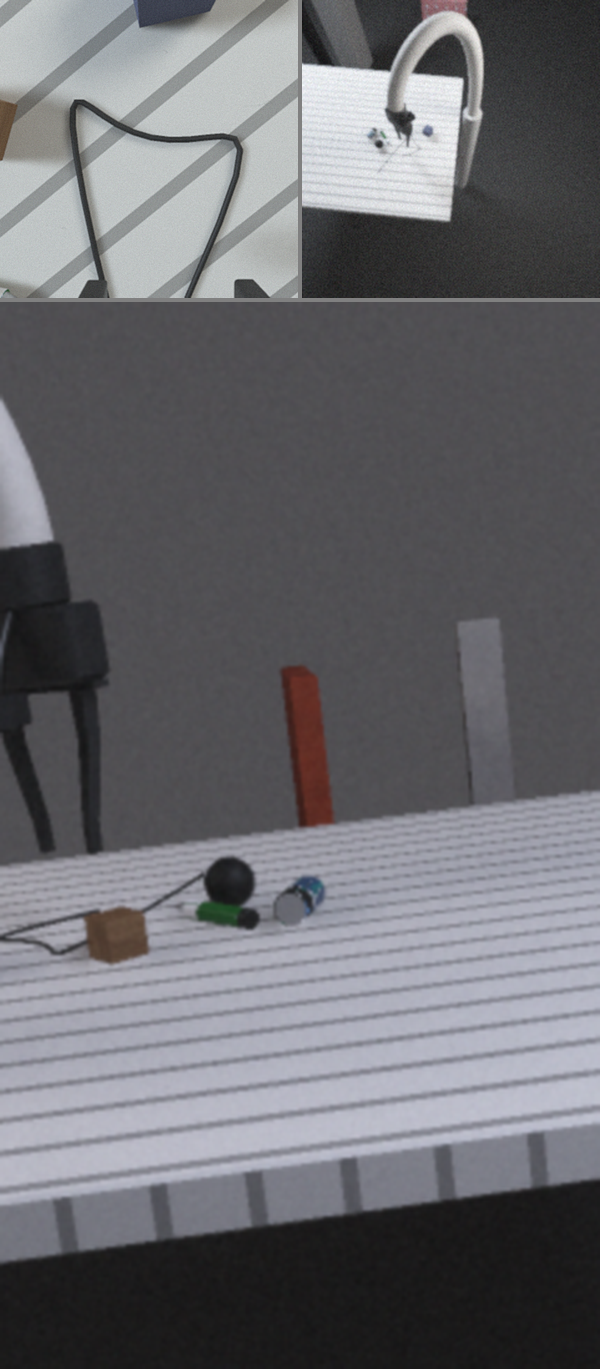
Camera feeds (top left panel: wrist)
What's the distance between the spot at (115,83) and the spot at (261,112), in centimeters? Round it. About 8 centimeters
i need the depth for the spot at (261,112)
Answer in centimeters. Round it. About 16 centimeters
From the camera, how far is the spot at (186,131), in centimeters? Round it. About 16 centimeters
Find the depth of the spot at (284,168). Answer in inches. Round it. About 6 inches
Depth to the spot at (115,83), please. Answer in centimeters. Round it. About 16 centimeters
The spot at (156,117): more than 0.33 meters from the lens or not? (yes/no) No
